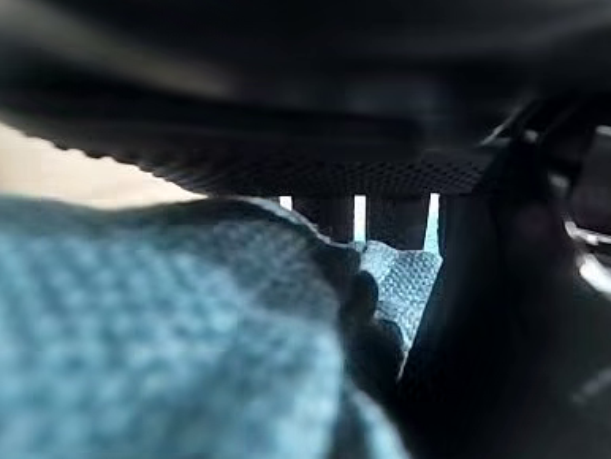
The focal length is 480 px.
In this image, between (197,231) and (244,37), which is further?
(197,231)

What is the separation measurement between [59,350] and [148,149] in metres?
0.032

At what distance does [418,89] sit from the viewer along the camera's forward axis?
60 mm

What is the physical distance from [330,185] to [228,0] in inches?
1.61

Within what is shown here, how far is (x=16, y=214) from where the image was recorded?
7.0 cm

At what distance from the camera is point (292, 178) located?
85 mm

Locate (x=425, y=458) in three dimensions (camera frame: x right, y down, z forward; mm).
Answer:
(20, 38, 76)

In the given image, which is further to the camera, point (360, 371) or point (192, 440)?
point (360, 371)

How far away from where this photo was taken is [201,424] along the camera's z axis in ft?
0.185

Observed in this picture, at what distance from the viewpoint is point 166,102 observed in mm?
66

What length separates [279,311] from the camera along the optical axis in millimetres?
75

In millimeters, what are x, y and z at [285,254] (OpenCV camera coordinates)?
(-3, 4, 86)

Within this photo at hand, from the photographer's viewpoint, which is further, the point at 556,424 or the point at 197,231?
the point at 197,231

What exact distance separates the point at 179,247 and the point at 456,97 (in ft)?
0.150

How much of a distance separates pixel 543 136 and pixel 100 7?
0.189ft

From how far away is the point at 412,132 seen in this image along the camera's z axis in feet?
0.223

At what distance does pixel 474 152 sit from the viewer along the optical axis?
0.072m

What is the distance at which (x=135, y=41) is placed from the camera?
0.058 metres

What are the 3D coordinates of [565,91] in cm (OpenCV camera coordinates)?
(3.3, -1.8, 5.9)

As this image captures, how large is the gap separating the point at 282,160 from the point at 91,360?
3.9 cm

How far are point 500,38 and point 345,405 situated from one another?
50 mm
